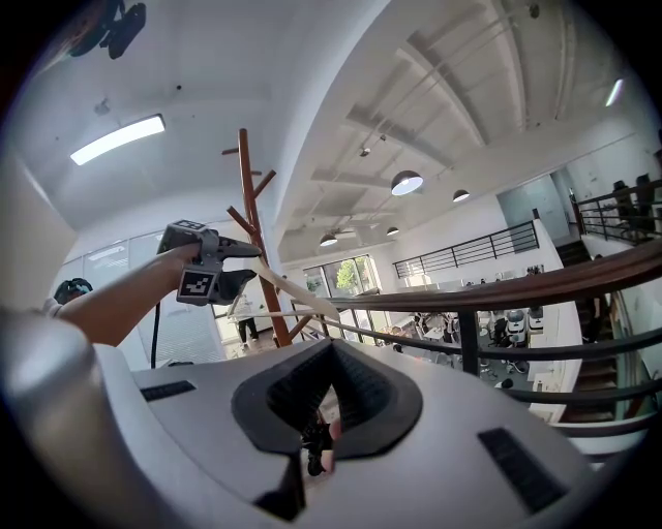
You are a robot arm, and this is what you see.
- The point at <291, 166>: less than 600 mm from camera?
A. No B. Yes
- A. No
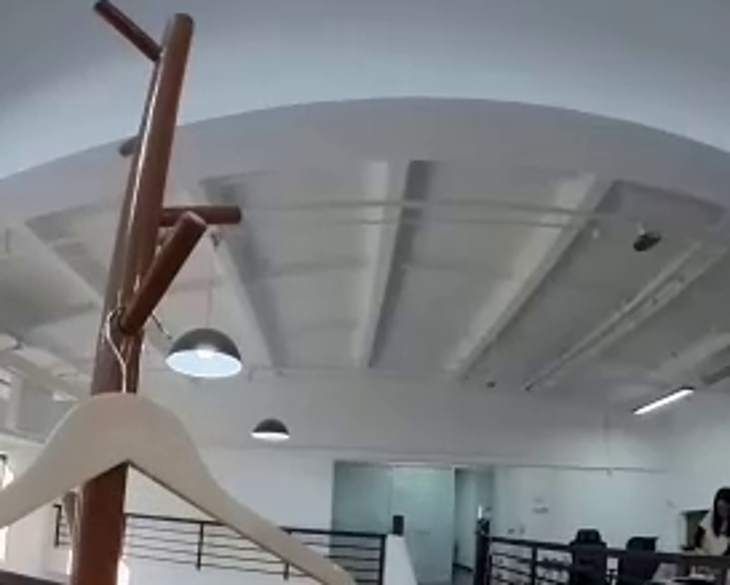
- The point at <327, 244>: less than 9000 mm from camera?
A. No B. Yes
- B. Yes
